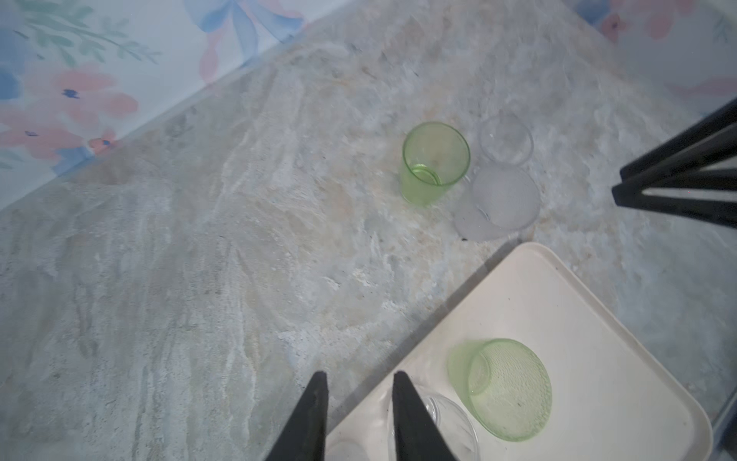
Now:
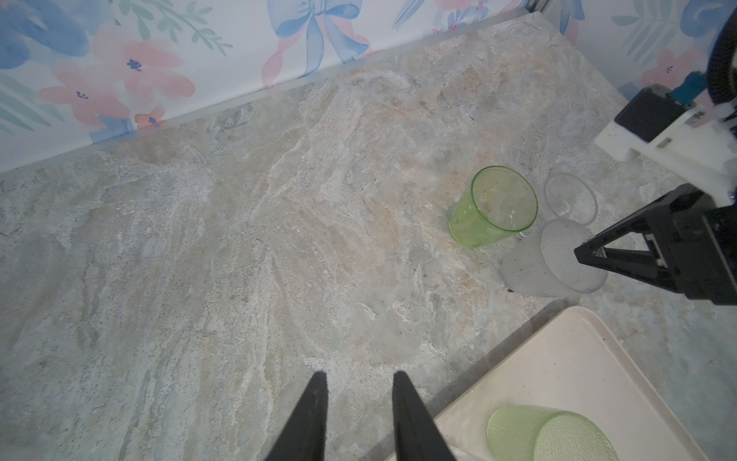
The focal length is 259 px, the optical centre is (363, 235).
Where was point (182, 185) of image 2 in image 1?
[144, 200]
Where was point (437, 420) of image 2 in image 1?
[402, 365]
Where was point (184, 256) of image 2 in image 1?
[157, 264]
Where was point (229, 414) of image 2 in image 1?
[219, 390]
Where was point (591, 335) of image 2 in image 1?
[544, 267]
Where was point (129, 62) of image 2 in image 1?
[65, 92]
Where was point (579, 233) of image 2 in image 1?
[514, 174]
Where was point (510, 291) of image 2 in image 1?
[464, 239]
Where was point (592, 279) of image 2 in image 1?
[526, 216]
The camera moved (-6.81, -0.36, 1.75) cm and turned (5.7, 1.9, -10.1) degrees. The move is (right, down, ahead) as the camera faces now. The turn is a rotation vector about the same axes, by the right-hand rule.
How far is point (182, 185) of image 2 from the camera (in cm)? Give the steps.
In image 1: (144, 200)
Lens distortion: small
Corrected for the turn = (144, 200) rotated by (-5.7, -1.9, 10.1) degrees = (140, 186)
Disparity in x = 140 - 182 = -42 px
Pixels from centre = 140 - 363 = -223 px
Depth = (focal length * move right - pixels from centre * move ahead) / disparity = (259 * (-6.81) - (-223) * 1.75) / (-42) = (-1763.79 - (-390.25)) / (-42) = -1373.54 / (-42) = 32.7 cm
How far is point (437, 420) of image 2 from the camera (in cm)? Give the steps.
In image 1: (402, 365)
Lens distortion: small, but non-square pixels can throw off triangulation
Depth by eye ~ 25.8 cm
